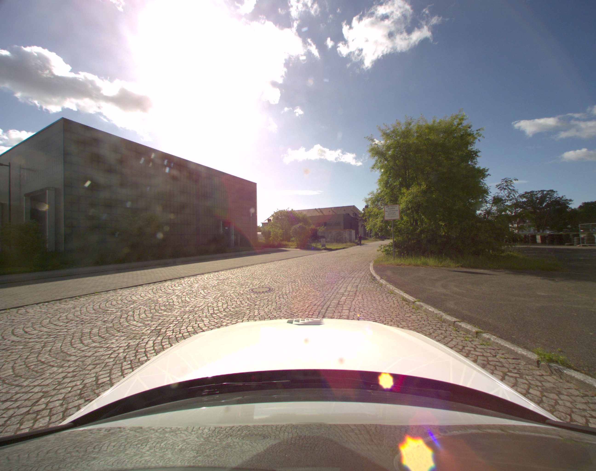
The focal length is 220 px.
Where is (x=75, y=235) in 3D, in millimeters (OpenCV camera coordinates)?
(-17154, 69, 16881)

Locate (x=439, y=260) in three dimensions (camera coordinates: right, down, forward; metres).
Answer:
(6.24, 1.20, 10.14)

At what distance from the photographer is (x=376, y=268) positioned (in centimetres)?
989

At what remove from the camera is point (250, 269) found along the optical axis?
1034cm

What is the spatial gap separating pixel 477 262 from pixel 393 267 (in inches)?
140

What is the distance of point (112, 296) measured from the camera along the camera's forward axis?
5839 millimetres

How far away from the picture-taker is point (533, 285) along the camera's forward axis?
5755 mm

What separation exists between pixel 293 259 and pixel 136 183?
1704 centimetres

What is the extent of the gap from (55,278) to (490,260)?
17699mm

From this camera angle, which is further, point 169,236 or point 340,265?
point 169,236

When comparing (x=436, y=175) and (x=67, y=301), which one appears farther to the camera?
(x=436, y=175)

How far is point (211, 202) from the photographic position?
28594 mm

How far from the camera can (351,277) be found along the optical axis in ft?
26.6

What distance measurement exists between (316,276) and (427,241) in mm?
8016

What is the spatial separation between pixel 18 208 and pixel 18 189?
175 cm

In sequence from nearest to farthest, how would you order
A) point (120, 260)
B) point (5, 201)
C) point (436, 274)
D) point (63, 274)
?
point (436, 274) → point (63, 274) → point (120, 260) → point (5, 201)

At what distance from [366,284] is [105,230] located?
21.8m

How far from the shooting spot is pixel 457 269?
8577 mm

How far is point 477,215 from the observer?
1197 centimetres

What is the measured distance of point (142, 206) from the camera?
21.2m

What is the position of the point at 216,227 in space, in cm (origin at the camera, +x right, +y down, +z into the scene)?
(-1126, -86, 2913)

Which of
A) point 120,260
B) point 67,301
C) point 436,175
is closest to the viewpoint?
point 67,301

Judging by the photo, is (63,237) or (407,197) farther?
(63,237)
